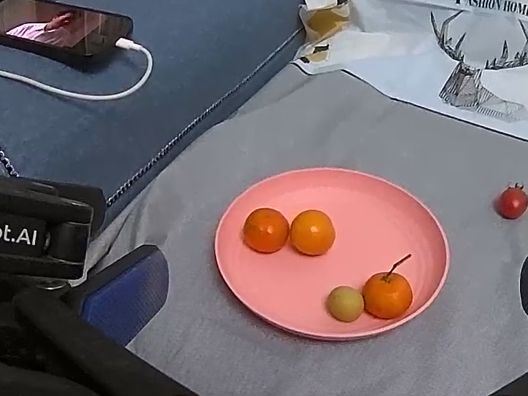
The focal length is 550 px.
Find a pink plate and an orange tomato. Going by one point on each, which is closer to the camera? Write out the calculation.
Pink plate: at (380, 223), depth ≈ 50.4 cm
Orange tomato: at (267, 230), depth ≈ 45.7 cm
Depths: 45.7 < 50.4
Answer: orange tomato
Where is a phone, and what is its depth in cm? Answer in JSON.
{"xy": [76, 36], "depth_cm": 43.3}
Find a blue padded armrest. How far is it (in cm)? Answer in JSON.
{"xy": [210, 6], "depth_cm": 59.9}
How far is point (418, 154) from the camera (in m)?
0.618
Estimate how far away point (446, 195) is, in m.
0.563
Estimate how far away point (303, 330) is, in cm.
38.7
